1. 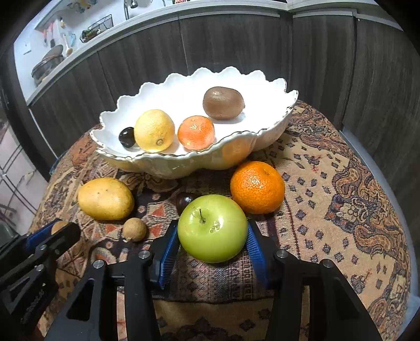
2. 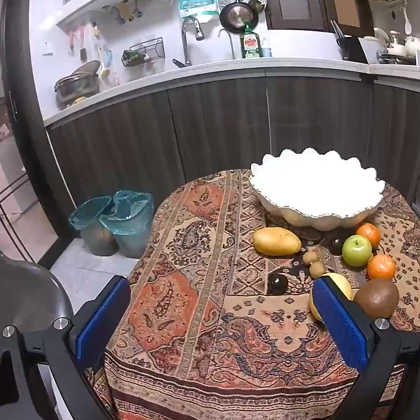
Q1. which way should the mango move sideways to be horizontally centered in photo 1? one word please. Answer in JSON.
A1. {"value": "right"}

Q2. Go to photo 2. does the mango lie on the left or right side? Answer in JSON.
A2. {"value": "right"}

